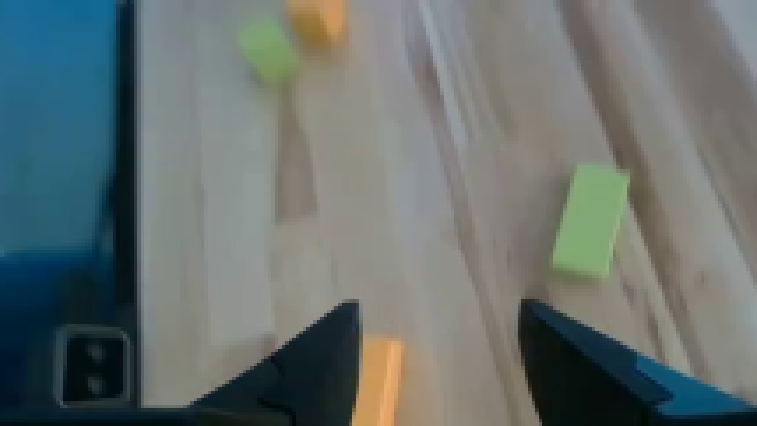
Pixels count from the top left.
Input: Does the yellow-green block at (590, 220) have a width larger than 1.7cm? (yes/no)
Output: yes
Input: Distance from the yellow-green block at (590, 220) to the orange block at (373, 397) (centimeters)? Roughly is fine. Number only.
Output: 15
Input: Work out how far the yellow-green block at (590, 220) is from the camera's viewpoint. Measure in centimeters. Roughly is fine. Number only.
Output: 24
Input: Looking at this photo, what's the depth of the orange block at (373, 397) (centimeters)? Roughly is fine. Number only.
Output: 22
